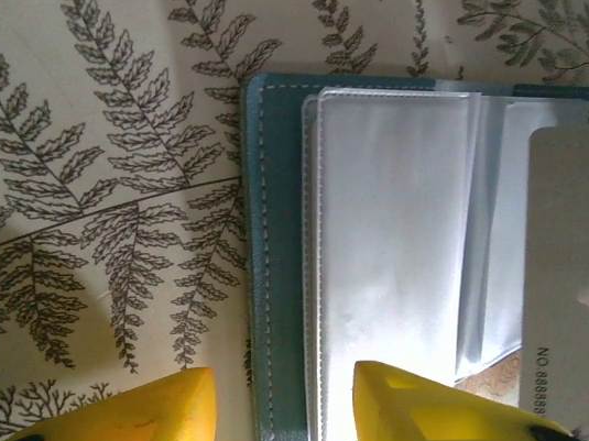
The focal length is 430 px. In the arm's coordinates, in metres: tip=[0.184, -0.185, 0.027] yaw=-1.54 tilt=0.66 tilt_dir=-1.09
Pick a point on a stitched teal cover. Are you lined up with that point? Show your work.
Stitched teal cover: pixel (274, 96)
Where the gripper would land, going straight down: (257, 364)
Error right in the picture ≈ 0.004 m
Error up in the picture ≈ 0.062 m
Picture right, in the arm's axes = (cos(yaw), sin(yaw)) = (cos(-1.54), sin(-1.54)) = (0.031, -1.000)
Picture up, in the arm's axes = (-sin(yaw), cos(yaw)) = (1.000, 0.031)
Move = error right * picture right + error up * picture up = 0.004 * (0.031, -1.000) + 0.062 * (1.000, 0.031) = (0.062, -0.002) m
Target = tip + move = (0.184, -0.185) + (0.062, -0.002) = (0.246, -0.187) m
Distance to move = sqrt(0.062^2 + (-0.002)^2) = 0.062 m
Lined up (within 0.02 m)? 0.062 >= 0.02, so no
